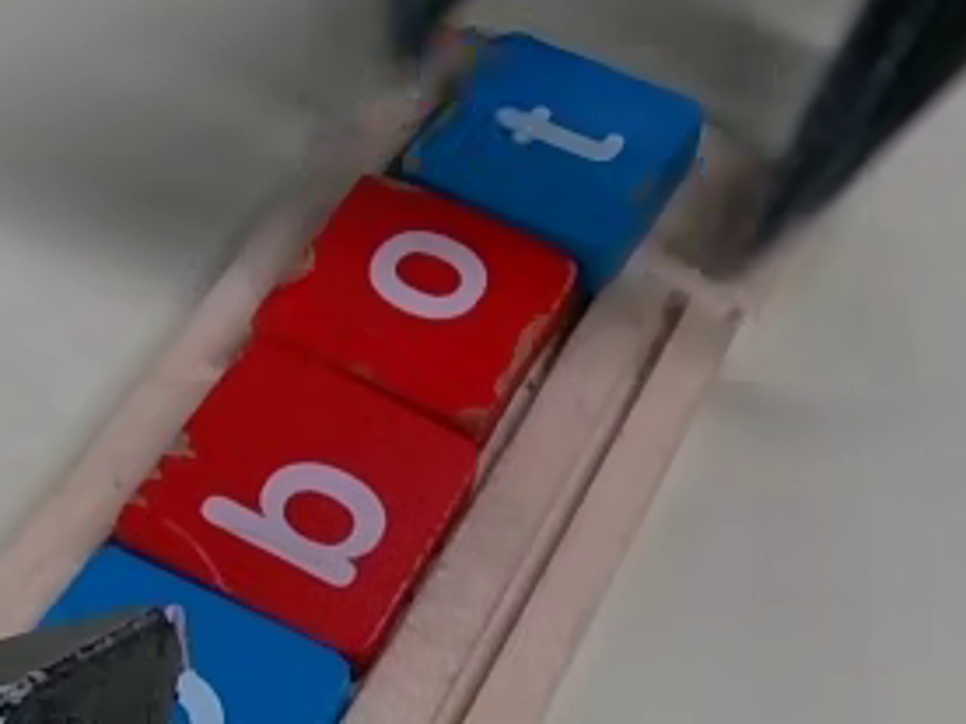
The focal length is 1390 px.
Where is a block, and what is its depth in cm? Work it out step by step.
Location: (418, 295)
Edges: (312, 244), (538, 355)
Apparent span = √((538 - 312)² + (355 - 244)²) = 252 px
Actual span ≈ 3.1 cm
Depth = focal length · actual span / apparent span = 1390 · 3.1 / 252 = 17.1 cm
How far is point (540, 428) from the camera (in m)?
0.166
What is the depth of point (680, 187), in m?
0.187
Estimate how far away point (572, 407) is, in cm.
16.8
